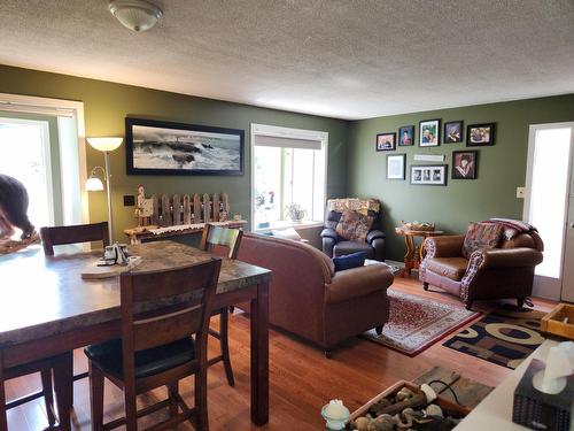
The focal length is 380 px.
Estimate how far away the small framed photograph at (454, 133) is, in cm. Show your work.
Edges: (453, 121), (453, 143)
Real size ~ 30.0 cm
Apparent size = 143 - 121 = 22 px
Depth = focal length * real size / apparent size = 380 * 30.0 / 22 = 518.2 cm
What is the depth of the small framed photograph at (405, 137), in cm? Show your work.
Edges: (406, 125), (406, 146)
Real size ~ 31.0 cm
Apparent size = 146 - 125 = 21 px
Depth = focal length * real size / apparent size = 380 * 31.0 / 21 = 561.0 cm
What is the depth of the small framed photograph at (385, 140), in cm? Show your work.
Edges: (375, 142), (396, 142)
Real size ~ 32.0 cm
Apparent size = 396 - 375 = 21 px
Depth = focal length * real size / apparent size = 380 * 32.0 / 21 = 579.0 cm
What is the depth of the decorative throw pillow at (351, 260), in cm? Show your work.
Edges: (333, 264), (365, 258)
Real size ~ 26.7 cm
Apparent size = sqrt((365 - 333)**2 + (264 - 258)**2) = 33 px
Depth = focal length * real size / apparent size = 380 * 26.7 / 33 = 307.5 cm
